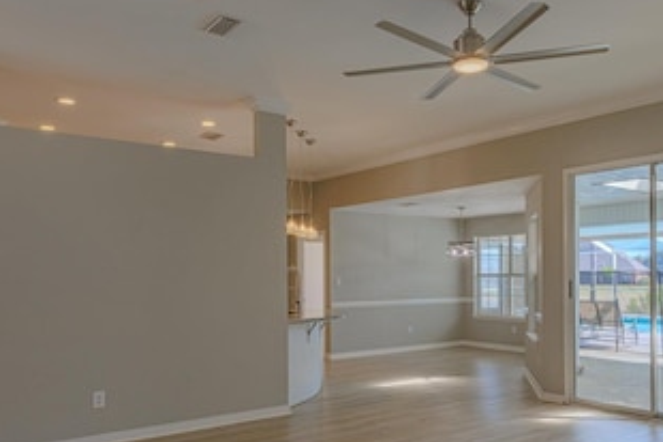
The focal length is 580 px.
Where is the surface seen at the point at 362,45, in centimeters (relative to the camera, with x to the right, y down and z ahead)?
(27, -130, 455)

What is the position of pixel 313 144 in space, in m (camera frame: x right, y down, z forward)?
(-0.18, -1.00, 8.06)

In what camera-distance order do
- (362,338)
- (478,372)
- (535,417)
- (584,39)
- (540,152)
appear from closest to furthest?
(584,39) → (535,417) → (540,152) → (478,372) → (362,338)

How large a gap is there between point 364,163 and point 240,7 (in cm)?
534

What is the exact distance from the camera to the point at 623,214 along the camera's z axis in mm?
5786

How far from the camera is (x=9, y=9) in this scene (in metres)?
4.24

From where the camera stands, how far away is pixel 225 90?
19.1 feet

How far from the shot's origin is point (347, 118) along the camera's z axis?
6699 millimetres

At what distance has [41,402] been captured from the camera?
16.3 ft

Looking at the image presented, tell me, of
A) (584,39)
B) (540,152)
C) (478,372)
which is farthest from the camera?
(478,372)

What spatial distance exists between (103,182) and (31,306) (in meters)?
1.20

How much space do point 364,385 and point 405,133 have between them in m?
3.34

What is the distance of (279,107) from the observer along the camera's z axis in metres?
6.23

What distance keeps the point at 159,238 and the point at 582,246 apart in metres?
4.39

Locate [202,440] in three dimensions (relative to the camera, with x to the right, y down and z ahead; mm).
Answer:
(-1110, 1965, 5133)

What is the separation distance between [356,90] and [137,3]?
86.5 inches

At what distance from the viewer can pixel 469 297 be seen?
38.7 feet

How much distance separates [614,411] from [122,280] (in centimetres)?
497

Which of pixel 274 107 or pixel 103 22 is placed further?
pixel 274 107

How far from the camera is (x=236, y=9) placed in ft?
13.4

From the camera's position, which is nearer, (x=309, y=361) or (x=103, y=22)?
(x=103, y=22)

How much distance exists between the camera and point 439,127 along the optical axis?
7009 mm

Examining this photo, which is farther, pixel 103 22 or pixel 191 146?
pixel 191 146
